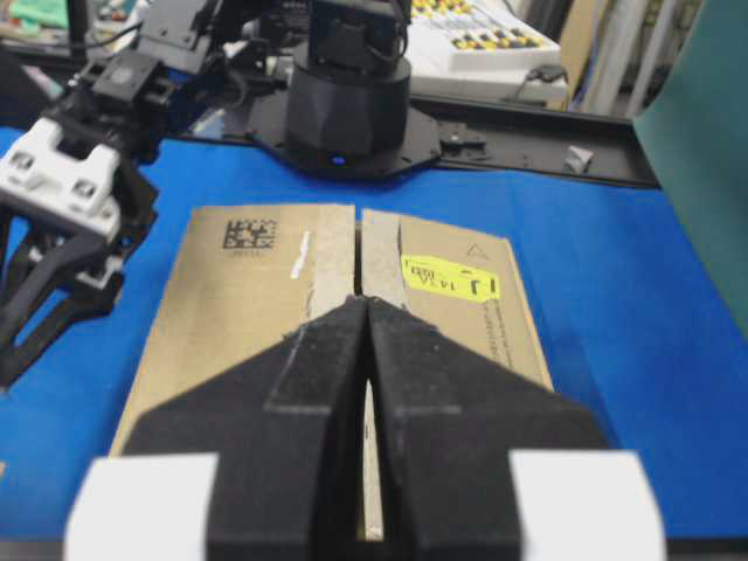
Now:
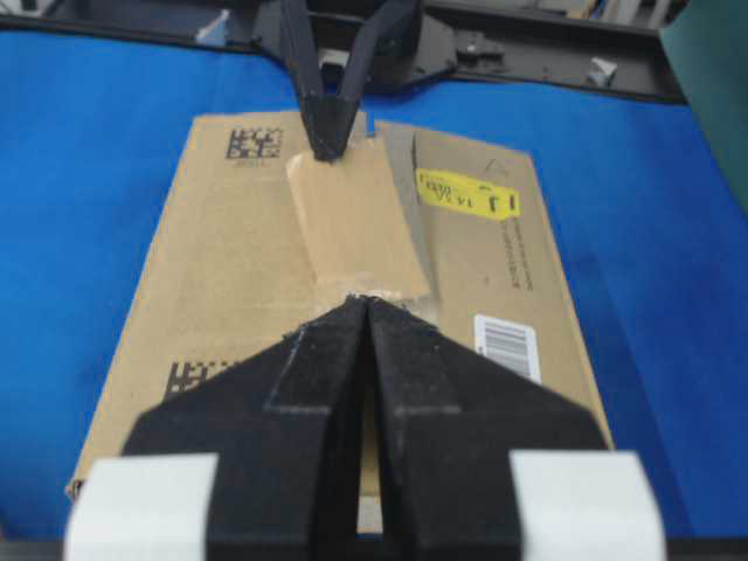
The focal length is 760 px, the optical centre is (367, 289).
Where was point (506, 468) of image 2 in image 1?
on the gripper
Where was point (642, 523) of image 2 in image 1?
on the gripper
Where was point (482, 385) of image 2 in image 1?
on the gripper
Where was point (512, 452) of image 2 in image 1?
on the gripper
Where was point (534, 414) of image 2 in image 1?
on the gripper
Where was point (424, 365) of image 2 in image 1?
on the gripper
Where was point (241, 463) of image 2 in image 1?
on the gripper
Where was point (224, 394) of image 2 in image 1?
on the gripper
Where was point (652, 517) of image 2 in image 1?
on the gripper
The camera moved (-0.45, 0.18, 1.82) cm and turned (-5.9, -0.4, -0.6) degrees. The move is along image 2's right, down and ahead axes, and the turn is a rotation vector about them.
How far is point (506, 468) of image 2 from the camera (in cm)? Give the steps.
Match in image 1: it moves with the camera, so can't triangulate
Depth ≈ 8.3 cm
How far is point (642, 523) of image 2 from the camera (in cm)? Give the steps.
Match in image 1: it moves with the camera, so can't triangulate
Depth ≈ 7.9 cm
